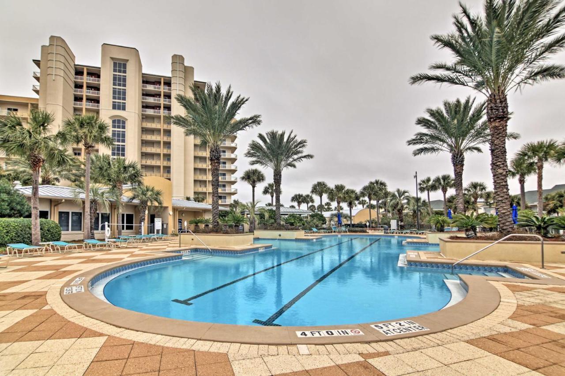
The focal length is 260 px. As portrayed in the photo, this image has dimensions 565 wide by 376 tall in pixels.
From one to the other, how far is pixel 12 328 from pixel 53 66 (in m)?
49.4

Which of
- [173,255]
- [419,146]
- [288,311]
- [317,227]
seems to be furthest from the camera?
[317,227]

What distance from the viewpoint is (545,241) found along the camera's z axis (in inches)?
377

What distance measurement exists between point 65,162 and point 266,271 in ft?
44.3

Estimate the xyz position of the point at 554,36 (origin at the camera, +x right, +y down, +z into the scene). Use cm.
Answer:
(1075, -600, 1023)

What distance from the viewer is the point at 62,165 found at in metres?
15.4

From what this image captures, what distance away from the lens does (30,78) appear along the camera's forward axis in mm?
41281

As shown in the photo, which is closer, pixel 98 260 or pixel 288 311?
pixel 288 311

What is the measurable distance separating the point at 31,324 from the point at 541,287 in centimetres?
975

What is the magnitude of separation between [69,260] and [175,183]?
34946 millimetres

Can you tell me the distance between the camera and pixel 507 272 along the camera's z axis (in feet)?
28.3

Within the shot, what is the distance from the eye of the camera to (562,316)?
401 centimetres

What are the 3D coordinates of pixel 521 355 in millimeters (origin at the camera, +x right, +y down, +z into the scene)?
(2581, 1815, 2801)

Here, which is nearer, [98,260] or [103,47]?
[98,260]

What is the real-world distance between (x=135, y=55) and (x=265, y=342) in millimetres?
52154

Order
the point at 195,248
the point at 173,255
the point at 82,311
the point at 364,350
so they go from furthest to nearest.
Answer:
1. the point at 195,248
2. the point at 173,255
3. the point at 82,311
4. the point at 364,350

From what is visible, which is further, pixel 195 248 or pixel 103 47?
pixel 103 47

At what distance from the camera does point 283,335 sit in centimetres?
338

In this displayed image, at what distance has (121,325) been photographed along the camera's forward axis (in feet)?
12.1

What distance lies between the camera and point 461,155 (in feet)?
61.9

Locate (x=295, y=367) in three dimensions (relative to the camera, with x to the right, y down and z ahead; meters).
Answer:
(0.13, 1.80, 2.60)

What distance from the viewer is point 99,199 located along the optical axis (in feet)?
63.5

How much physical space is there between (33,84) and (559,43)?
6096 centimetres
